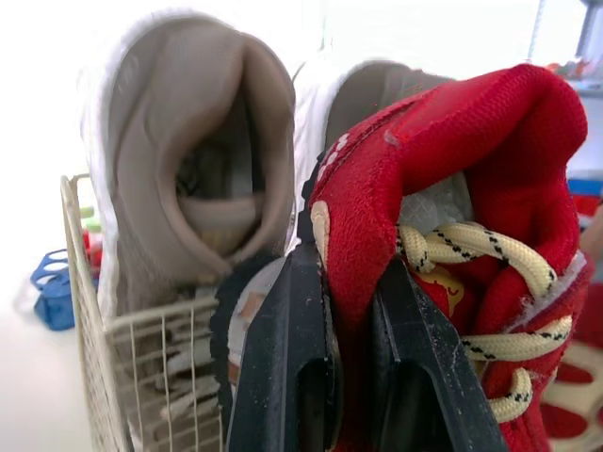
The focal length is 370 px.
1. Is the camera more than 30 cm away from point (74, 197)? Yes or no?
no
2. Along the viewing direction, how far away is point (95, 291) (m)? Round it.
approximately 0.16 m
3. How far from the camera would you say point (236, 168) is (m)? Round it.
approximately 0.17 m
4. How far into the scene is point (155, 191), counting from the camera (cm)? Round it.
approximately 14 cm
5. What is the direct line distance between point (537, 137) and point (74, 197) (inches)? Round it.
approximately 8 in
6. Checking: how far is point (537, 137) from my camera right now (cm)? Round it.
approximately 7 cm
